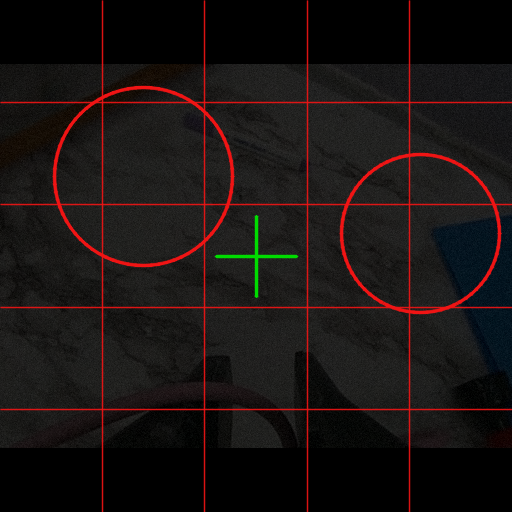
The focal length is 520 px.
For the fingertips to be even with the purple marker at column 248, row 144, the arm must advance 332 mm.
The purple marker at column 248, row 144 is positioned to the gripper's left.
